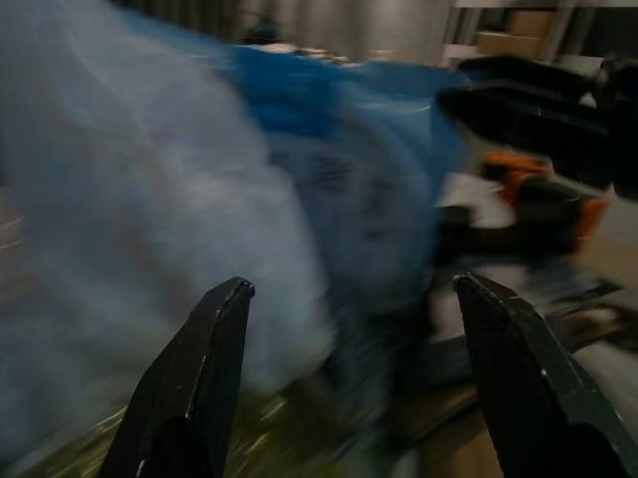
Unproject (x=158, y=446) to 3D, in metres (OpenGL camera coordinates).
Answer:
(-0.024, -0.031, -0.064)

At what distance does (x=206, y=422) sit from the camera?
0.235 ft

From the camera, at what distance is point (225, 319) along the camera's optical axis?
0.087 meters

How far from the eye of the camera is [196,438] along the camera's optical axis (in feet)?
0.220

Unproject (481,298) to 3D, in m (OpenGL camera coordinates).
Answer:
(0.035, -0.013, -0.093)

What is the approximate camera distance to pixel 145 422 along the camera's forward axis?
0.065 meters

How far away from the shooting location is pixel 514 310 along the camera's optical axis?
0.273 feet

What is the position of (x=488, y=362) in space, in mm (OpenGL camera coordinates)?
(35, -25, -88)

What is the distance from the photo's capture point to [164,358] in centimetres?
7.6

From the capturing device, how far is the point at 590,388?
67mm

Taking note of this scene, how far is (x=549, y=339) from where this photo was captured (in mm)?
76

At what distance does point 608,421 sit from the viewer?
6.3 centimetres
